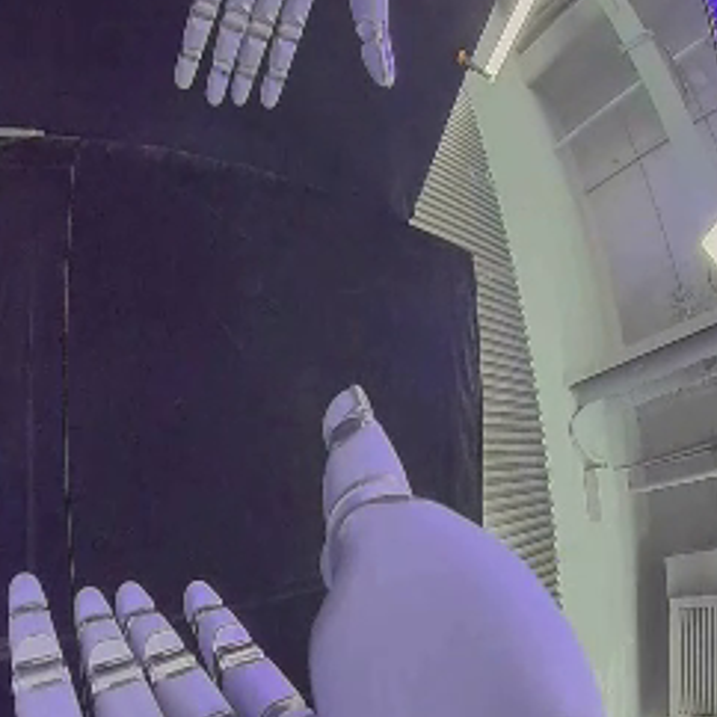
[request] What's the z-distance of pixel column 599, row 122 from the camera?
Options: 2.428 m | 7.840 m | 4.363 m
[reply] 2.428 m
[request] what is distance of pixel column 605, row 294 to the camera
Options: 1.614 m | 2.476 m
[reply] 2.476 m
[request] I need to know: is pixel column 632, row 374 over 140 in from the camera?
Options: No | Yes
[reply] No
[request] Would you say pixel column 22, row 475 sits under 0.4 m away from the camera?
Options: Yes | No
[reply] No
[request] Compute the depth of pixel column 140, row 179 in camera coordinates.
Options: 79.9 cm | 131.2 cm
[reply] 79.9 cm
